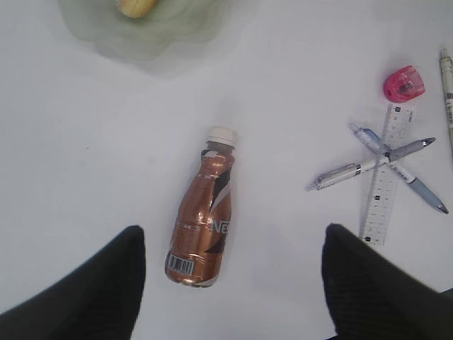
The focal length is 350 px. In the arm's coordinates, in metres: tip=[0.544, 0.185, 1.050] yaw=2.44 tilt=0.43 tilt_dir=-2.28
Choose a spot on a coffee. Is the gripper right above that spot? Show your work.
Coffee: at (205, 220)
Spot straight below the gripper: (229, 204)
Gap right in the image ≈ -0.023 m
Gap up in the image ≈ -0.016 m
Image right, in the arm's axes = (cos(yaw), sin(yaw)) = (cos(2.44), sin(2.44)) = (-0.764, 0.645)
Image up, in the arm's axes = (-sin(yaw), cos(yaw)) = (-0.645, -0.764)
Move = gap right × image right + gap up × image up = -0.023 × (-0.764, 0.645) + (-0.016) × (-0.645, -0.764) = (0.028, -0.003) m
New position = tip + move = (0.544, 0.185) + (0.028, -0.003) = (0.572, 0.182) m
Distance to move = √(0.028² + (-0.003)²) = 0.028 m
Lined up (within 0.02 m)? 0.028 ≥ 0.02, so no
